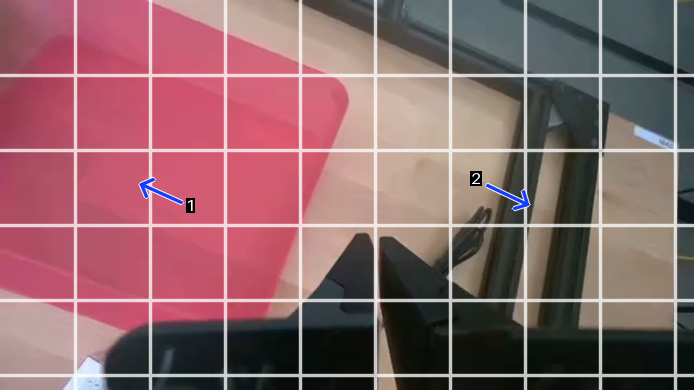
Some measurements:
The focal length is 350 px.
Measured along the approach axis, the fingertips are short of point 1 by 14.6 cm.
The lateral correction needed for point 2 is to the right.
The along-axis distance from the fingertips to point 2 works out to 17.6 cm.
